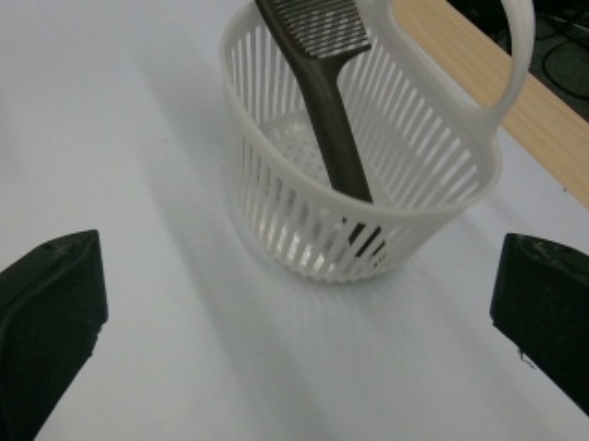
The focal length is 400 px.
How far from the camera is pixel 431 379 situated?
20.9 cm

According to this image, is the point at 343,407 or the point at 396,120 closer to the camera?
the point at 343,407

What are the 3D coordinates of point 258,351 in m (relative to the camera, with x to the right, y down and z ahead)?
(-0.019, 0.068, 0.205)

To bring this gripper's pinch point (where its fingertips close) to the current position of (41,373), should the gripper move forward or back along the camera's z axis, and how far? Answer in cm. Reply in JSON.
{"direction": "back", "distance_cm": 5.1}

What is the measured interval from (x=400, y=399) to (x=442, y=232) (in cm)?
10.4

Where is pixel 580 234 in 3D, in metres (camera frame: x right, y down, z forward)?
(0.180, 0.009, 0.265)

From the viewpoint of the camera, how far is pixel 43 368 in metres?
0.062

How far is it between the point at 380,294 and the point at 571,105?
4.704ft

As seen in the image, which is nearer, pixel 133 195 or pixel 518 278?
pixel 518 278

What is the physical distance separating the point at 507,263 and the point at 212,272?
16.3 centimetres

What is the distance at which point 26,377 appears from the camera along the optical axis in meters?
0.058

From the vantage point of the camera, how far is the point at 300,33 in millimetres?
196

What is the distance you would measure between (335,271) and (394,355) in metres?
0.055

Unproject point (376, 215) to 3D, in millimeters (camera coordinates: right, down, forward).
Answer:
(31, -2, 154)

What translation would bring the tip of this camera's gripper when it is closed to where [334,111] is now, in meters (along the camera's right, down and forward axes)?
(0.017, -0.056, 0.069)

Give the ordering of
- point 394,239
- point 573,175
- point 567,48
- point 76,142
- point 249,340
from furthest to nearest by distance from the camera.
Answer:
point 567,48 → point 573,175 → point 76,142 → point 249,340 → point 394,239

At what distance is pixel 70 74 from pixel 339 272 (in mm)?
245

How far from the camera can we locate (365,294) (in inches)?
8.95

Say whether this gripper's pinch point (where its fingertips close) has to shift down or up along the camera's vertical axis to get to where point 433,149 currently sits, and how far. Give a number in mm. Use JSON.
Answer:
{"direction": "up", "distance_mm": 44}

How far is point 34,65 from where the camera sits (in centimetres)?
28.5

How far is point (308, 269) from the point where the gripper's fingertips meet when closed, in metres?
0.102

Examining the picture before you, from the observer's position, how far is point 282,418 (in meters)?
0.191

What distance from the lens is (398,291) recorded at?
231 millimetres

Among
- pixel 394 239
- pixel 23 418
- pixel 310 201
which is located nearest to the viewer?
pixel 23 418

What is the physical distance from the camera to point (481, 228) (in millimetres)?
259

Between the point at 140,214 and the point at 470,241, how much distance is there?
0.201 meters
